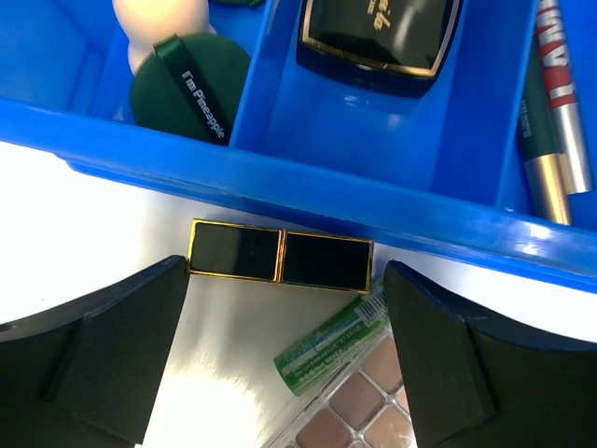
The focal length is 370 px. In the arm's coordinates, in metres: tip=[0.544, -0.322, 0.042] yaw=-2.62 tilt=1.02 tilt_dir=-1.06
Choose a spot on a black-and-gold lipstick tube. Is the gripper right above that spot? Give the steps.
Black-and-gold lipstick tube: at (280, 257)
Going straight down, the gripper lands at: (283, 268)
Offset right in the picture ≈ -0.001 m
Offset up in the picture ≈ 0.005 m
Picture right, in the arm's axes = (cos(yaw), sin(yaw)) = (cos(-2.62), sin(-2.62)) = (-0.867, -0.498)
Picture up, in the arm's axes = (-sin(yaw), cos(yaw)) = (0.498, -0.867)
Move = offset right · picture right + offset up · picture up = -0.001 · (-0.867, -0.498) + 0.005 · (0.498, -0.867) = (0.003, -0.004) m
Target = tip + move = (0.544, -0.322) + (0.003, -0.004) = (0.547, -0.326) m
Distance to move = √(0.003² + (-0.004)²) = 0.005 m
Lined up (within 0.02 m)? 0.005 < 0.02, so yes
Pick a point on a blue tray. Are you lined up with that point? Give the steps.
Blue tray: at (373, 191)
Going straight down, the gripper lands at: (283, 268)
Offset right in the picture ≈ 0.024 m
Offset up in the picture ≈ 0.017 m
Picture right, in the arm's axes = (cos(yaw), sin(yaw)) = (cos(-2.62), sin(-2.62)) = (-0.867, -0.498)
Picture up, in the arm's axes = (-sin(yaw), cos(yaw)) = (0.498, -0.867)
Move = offset right · picture right + offset up · picture up = 0.024 · (-0.867, -0.498) + 0.017 · (0.498, -0.867) = (-0.012, -0.027) m
Target = tip + move = (0.544, -0.322) + (-0.012, -0.027) = (0.532, -0.349) m
Distance to move = √((-0.012)² + (-0.027)²) = 0.030 m
Lined up (within 0.02 m)? 0.030 ≥ 0.02, so no
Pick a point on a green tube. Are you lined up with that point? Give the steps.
Green tube: at (331, 347)
Going straight down, the gripper lands at: (283, 268)
Offset right in the picture ≈ 0.021 m
Offset up in the picture ≈ -0.033 m
Picture right, in the arm's axes = (cos(yaw), sin(yaw)) = (cos(-2.62), sin(-2.62)) = (-0.867, -0.498)
Picture up, in the arm's axes = (-sin(yaw), cos(yaw)) = (0.498, -0.867)
Move = offset right · picture right + offset up · picture up = 0.021 · (-0.867, -0.498) + (-0.033) · (0.498, -0.867) = (-0.035, 0.018) m
Target = tip + move = (0.544, -0.322) + (-0.035, 0.018) = (0.509, -0.304) m
Distance to move = √((-0.035)² + 0.018²) = 0.039 m
Lined up (within 0.02 m)? 0.039 ≥ 0.02, so no
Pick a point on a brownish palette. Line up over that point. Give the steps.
Brownish palette: at (359, 415)
Going straight down, the gripper lands at: (283, 268)
Offset right in the picture ≈ 0.034 m
Offset up in the picture ≈ -0.063 m
Picture right, in the arm's axes = (cos(yaw), sin(yaw)) = (cos(-2.62), sin(-2.62)) = (-0.867, -0.498)
Picture up, in the arm's axes = (-sin(yaw), cos(yaw)) = (0.498, -0.867)
Move = offset right · picture right + offset up · picture up = 0.034 · (-0.867, -0.498) + (-0.063) · (0.498, -0.867) = (-0.061, 0.038) m
Target = tip + move = (0.544, -0.322) + (-0.061, 0.038) = (0.483, -0.284) m
Distance to move = √((-0.061)² + 0.038²) = 0.072 m
Lined up already (within 0.02 m)? 0.072 ≥ 0.02, so no
